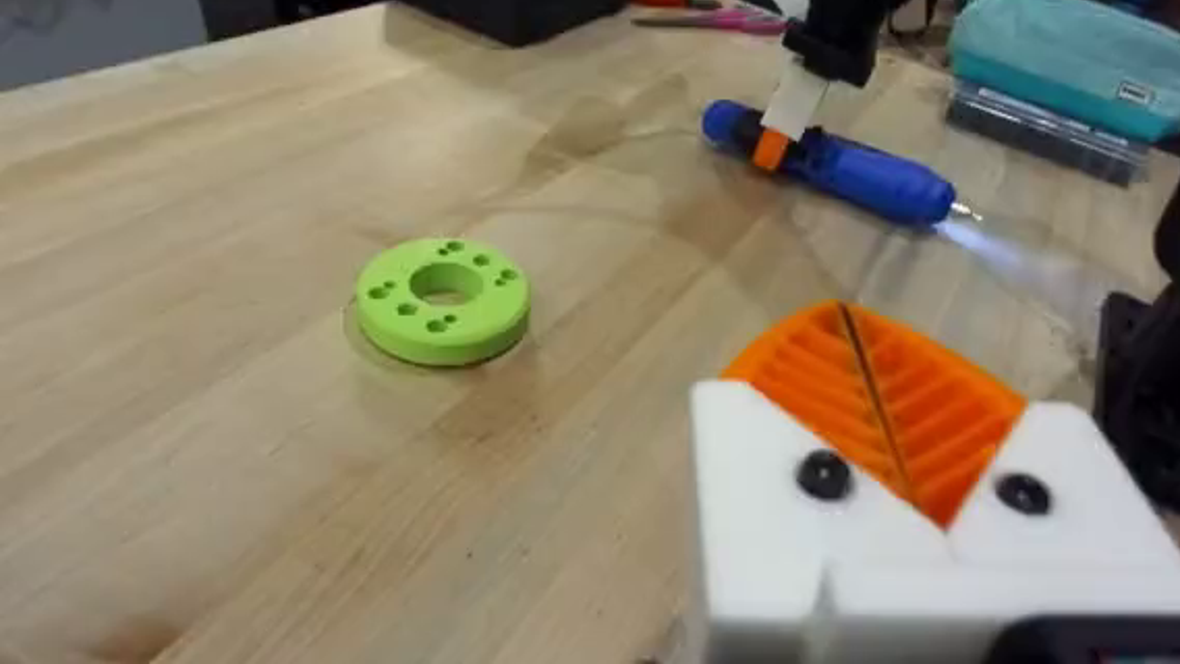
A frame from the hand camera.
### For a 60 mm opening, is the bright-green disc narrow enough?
nope

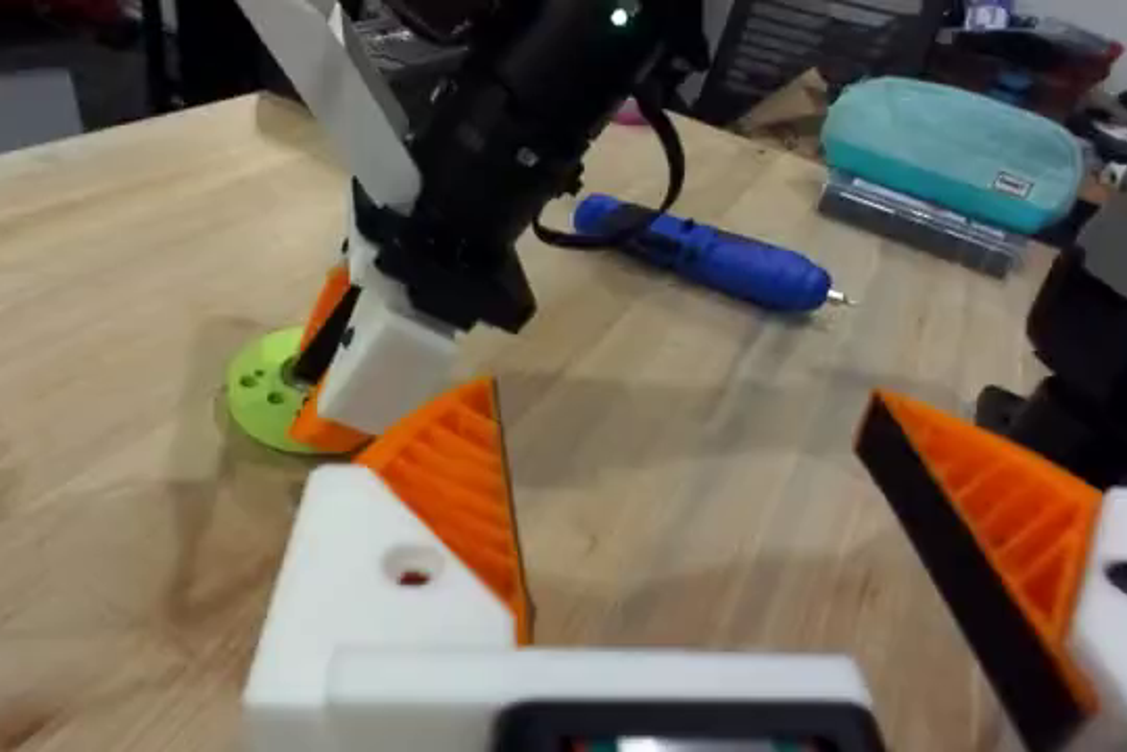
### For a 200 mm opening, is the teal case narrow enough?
yep

